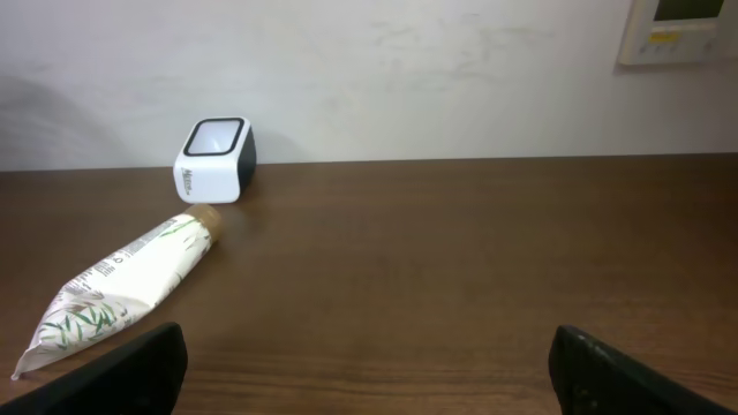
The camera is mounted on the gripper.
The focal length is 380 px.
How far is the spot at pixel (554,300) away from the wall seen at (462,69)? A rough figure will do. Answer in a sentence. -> In the real scene, the spot at pixel (554,300) and the wall seen at (462,69) are separated by 363 mm, point to point.
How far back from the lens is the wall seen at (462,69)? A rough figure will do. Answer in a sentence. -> The wall seen at (462,69) appears at a camera distance of 555 mm.
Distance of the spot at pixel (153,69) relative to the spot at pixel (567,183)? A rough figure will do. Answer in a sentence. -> The distance of the spot at pixel (567,183) from the spot at pixel (153,69) is about 644 mm.
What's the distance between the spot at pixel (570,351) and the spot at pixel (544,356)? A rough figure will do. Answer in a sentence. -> The spot at pixel (544,356) lies at a distance from the spot at pixel (570,351) of about 232 mm.
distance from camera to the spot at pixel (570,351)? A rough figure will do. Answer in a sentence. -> The camera depth at the spot at pixel (570,351) is 86 mm.
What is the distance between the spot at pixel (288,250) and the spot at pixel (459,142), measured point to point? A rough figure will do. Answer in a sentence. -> Going straight from the spot at pixel (288,250) to the spot at pixel (459,142) covers 346 mm.
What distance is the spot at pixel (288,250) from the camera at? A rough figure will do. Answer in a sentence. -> Looking through the camera, the spot at pixel (288,250) is about 419 mm away.
